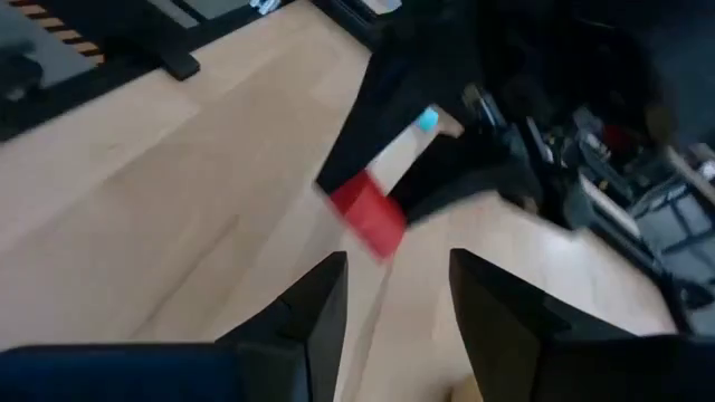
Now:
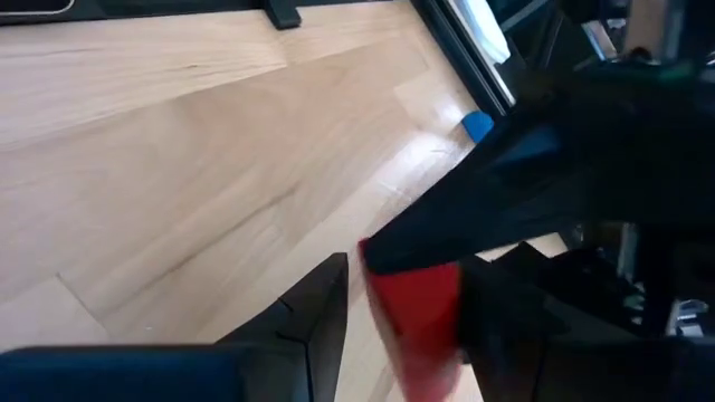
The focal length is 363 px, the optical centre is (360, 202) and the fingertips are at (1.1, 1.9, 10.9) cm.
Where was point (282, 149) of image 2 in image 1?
[219, 184]
